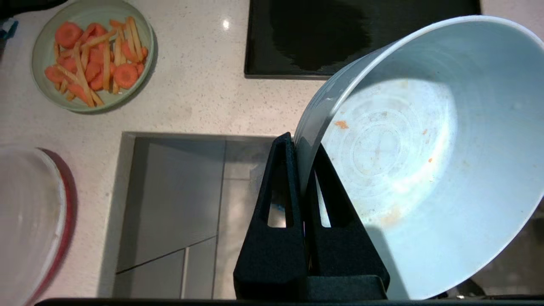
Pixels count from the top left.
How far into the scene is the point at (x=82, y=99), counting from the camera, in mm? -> 424
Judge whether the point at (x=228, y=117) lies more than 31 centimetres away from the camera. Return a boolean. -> true
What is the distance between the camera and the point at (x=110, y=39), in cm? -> 45.0
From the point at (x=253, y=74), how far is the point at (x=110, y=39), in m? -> 0.244
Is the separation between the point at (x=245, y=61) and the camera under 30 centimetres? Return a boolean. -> false
